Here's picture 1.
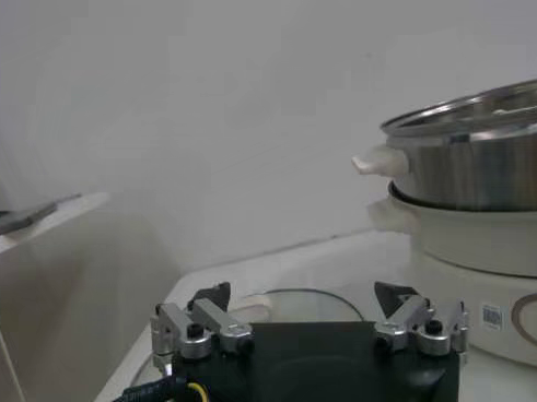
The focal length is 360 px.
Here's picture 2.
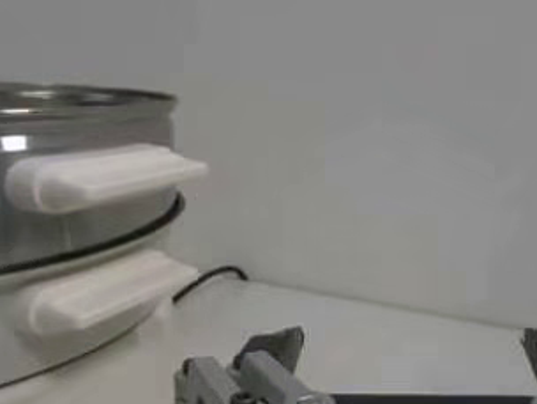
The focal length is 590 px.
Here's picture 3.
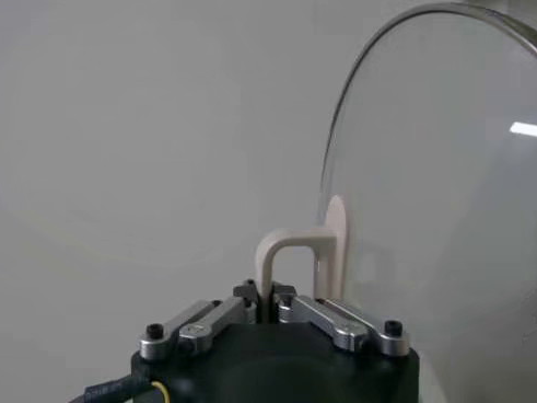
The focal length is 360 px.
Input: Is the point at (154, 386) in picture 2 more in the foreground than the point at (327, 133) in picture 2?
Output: Yes
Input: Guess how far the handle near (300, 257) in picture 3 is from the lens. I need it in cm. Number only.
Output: 66.7
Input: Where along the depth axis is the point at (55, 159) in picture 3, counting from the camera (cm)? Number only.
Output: 65.2
